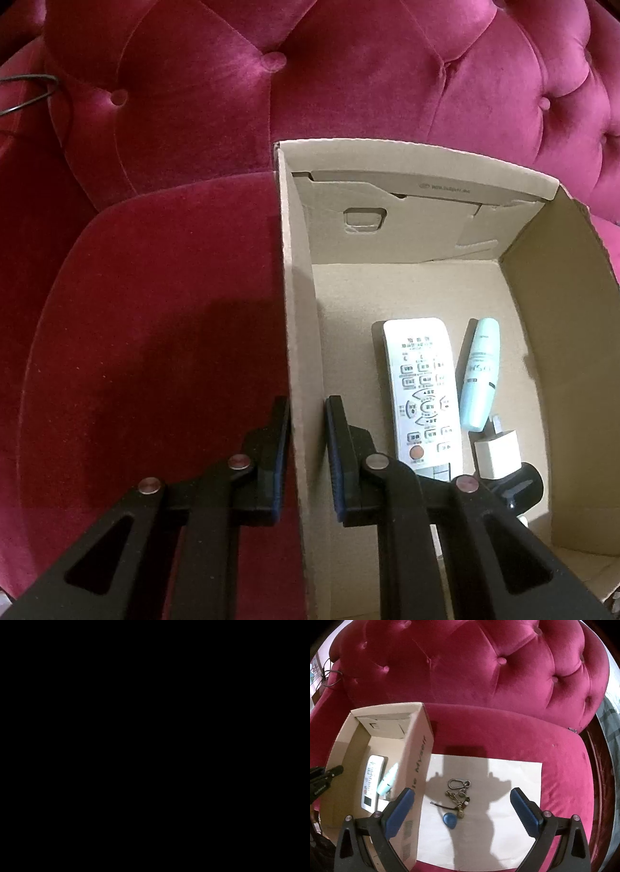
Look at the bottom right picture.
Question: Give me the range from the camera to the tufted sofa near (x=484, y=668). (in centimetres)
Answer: 24.7cm

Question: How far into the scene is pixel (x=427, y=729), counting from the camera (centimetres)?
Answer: 21.3cm

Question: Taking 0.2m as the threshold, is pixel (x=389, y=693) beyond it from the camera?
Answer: Yes

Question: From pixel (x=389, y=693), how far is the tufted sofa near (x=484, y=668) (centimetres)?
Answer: 32.6cm

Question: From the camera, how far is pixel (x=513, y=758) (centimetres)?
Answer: 25.8cm

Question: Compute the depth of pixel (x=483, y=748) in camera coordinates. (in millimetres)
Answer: 268mm

